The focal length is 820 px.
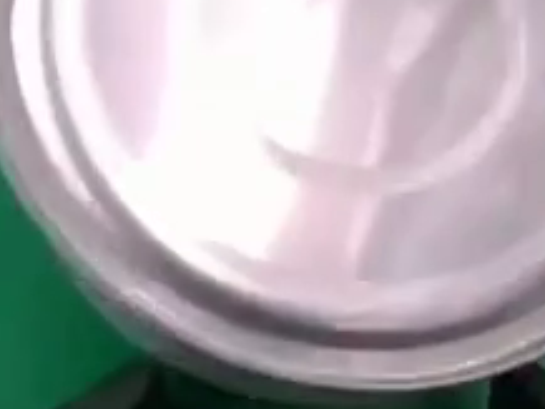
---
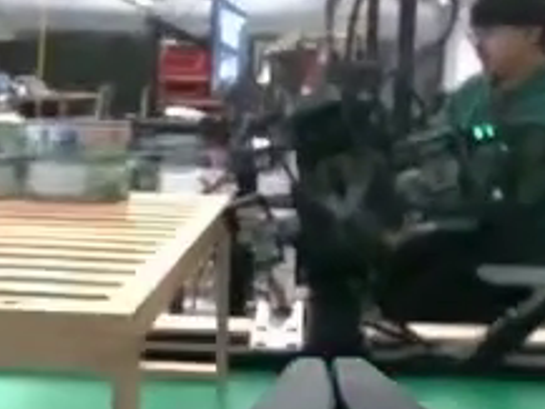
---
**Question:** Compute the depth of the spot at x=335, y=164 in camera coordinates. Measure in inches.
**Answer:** 23.6 in

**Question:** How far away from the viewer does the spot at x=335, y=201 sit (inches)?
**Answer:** 22.7 in

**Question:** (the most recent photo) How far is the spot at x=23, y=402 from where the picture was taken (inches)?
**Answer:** 25.1 in

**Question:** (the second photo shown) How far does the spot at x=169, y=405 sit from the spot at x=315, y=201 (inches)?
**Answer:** 8.0 in

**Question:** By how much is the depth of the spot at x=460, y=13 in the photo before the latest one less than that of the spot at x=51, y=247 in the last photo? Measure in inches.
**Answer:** 15.0 in

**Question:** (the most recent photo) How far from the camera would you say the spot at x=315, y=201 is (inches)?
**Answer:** 23.1 in

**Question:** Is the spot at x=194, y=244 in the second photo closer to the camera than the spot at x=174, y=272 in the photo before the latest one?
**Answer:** No

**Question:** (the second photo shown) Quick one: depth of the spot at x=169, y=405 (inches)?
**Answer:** 25.1 in

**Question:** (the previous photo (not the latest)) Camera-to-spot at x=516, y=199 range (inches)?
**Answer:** 3.1 in

